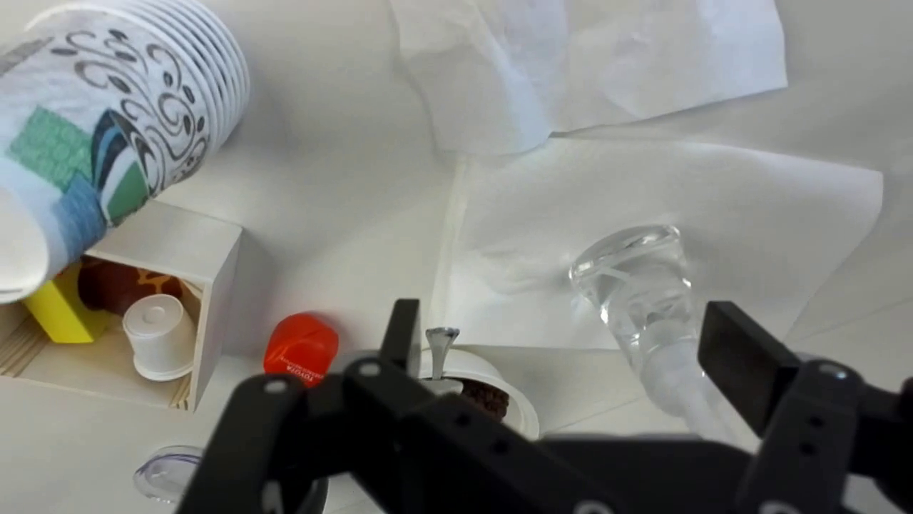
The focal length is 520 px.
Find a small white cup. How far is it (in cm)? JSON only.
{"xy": [158, 335], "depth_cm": 34.8}
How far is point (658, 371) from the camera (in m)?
0.291
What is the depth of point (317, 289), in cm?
39.3
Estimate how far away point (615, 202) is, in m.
0.355
